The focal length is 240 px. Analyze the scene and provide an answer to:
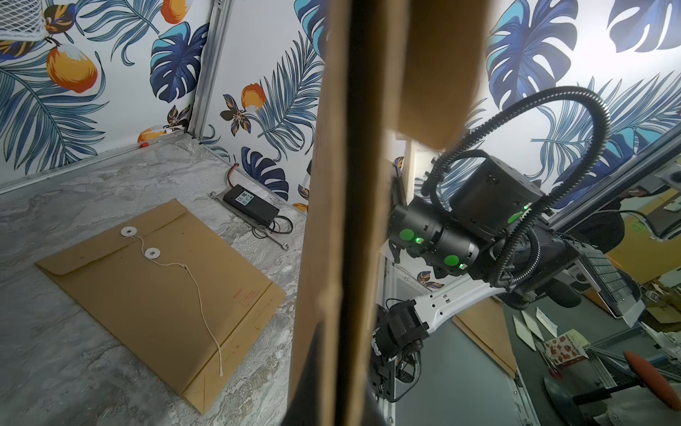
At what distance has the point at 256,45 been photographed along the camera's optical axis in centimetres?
65.5

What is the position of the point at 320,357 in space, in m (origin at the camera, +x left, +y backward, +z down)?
(0.005, -0.073, 0.045)

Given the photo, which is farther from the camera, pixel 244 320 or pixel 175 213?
pixel 175 213

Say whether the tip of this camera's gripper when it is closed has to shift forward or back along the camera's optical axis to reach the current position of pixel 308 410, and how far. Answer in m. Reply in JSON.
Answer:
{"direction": "back", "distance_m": 0.038}

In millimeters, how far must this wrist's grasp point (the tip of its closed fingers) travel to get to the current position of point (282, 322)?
465

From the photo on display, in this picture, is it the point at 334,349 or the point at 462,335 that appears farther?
the point at 462,335

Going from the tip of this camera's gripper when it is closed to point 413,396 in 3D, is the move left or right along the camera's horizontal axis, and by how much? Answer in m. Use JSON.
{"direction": "right", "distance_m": 0.177}

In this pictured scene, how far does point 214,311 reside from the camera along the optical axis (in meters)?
0.450

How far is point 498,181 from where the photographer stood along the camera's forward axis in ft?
0.761

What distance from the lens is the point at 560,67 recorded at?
50.2cm

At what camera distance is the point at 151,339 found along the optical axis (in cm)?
37.5

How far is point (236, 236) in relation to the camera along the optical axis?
593mm

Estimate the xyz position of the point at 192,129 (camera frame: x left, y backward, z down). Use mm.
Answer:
(483, -807, -229)

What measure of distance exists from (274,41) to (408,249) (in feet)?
2.076

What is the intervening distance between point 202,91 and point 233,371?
719mm

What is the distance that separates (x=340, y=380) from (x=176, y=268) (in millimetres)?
505

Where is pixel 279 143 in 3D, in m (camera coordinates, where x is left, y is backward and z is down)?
(0.180, -0.770, -0.176)

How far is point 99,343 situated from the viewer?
34.4 centimetres

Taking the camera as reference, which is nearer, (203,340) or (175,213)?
(203,340)

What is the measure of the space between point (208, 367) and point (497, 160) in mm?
493

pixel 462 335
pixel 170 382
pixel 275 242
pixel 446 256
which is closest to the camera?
pixel 446 256

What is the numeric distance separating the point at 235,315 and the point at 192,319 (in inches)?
2.84

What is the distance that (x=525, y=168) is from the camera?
60.2cm

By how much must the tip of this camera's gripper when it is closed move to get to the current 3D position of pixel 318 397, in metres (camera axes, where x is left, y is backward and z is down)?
(0.004, 0.035, -0.004)

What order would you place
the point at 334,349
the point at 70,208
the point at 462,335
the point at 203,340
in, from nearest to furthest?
the point at 334,349 < the point at 203,340 < the point at 70,208 < the point at 462,335

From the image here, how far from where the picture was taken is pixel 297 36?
2.033 feet

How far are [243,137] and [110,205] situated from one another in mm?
403
